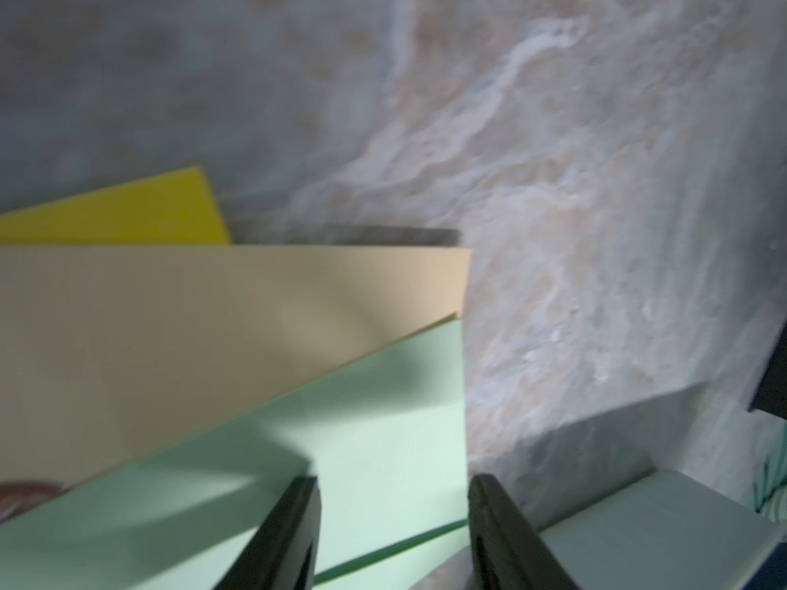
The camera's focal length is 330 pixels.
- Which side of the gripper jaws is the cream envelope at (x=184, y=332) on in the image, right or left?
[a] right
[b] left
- [b]
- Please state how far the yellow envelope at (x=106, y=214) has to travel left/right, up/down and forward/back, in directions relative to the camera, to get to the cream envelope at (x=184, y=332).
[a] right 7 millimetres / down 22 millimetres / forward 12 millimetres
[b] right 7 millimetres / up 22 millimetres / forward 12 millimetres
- [a]
